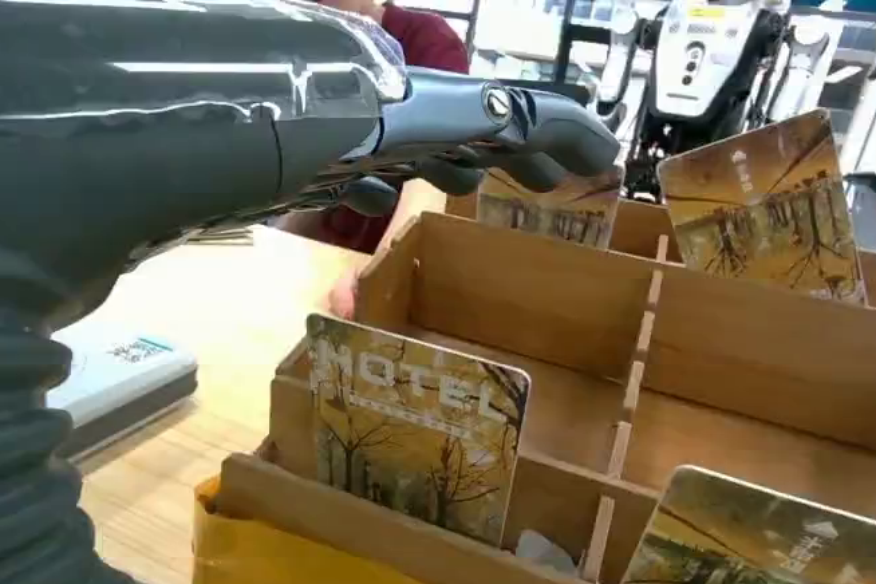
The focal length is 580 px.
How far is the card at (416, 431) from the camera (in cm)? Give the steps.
Real span ~ 5.5 cm
Endpoints: (314, 403), (514, 459)
Span in pixels = sqrt((514 - 314)**2 + (459 - 403)**2) = 208 px
Depth = focal length * real span / span in pixels = 580 * 5.5 / 208 = 15.3 cm
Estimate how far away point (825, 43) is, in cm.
157.5
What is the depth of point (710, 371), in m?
0.234
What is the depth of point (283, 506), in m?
0.151
